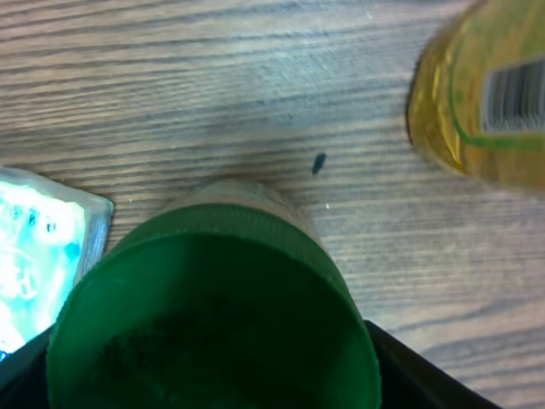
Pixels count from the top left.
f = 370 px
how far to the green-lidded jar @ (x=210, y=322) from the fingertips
Around 3.0 cm
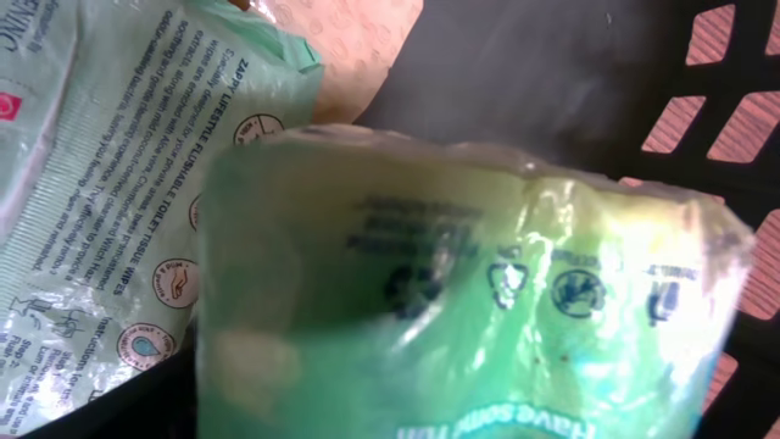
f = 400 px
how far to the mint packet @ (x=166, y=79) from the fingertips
Around 7.8 cm
